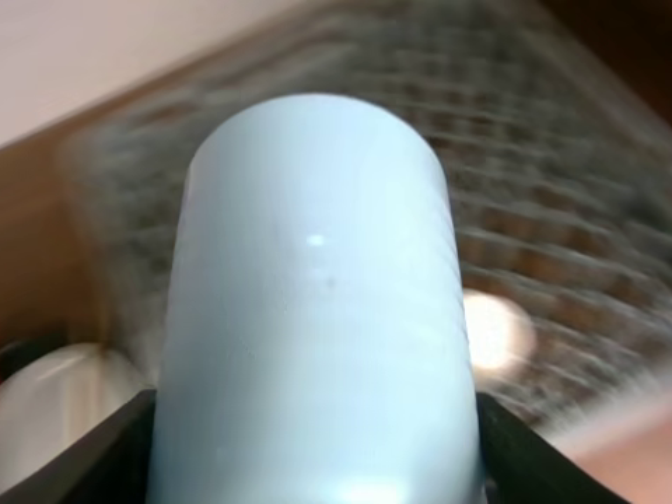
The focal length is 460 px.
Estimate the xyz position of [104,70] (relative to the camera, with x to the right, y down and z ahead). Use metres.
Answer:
(-0.329, -0.257, 0.618)

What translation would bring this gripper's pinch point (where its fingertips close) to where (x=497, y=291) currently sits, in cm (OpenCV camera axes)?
(16.1, 0.4, 35.2)

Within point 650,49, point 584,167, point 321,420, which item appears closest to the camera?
point 321,420

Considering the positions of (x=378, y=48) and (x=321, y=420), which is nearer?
(x=321, y=420)

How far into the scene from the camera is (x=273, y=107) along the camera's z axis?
9.5cm

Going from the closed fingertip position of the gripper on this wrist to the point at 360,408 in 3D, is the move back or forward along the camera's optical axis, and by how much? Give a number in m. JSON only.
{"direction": "back", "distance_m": 0.025}

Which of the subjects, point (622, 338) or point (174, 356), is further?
point (622, 338)

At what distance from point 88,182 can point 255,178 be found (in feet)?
1.776

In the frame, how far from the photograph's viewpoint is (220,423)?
69 millimetres

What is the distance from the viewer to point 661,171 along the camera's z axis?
1.442 feet

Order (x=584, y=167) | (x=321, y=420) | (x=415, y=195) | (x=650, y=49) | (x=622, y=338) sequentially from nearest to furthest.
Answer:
(x=321, y=420), (x=415, y=195), (x=622, y=338), (x=584, y=167), (x=650, y=49)

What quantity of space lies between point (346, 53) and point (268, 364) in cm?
54.3

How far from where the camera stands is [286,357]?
0.236 feet

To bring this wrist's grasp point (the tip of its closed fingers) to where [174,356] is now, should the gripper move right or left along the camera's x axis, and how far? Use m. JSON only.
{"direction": "left", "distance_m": 0.022}

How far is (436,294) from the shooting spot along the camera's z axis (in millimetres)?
88

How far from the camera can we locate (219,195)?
0.291ft

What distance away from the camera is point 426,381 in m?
0.077

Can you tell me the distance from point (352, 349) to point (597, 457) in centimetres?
42.5

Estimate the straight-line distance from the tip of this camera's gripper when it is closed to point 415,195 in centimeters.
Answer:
5.2

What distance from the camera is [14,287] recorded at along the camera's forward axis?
0.540 metres

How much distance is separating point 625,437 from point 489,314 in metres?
0.147

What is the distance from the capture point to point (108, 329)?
19.76 inches

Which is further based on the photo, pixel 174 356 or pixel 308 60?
pixel 308 60

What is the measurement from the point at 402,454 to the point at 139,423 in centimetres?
4.7

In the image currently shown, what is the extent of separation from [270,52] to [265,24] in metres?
0.178

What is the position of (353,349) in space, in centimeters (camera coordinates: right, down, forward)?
(0.3, 1.6, 7.4)

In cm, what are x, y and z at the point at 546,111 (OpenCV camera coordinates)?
(21.7, -14.6, 48.4)
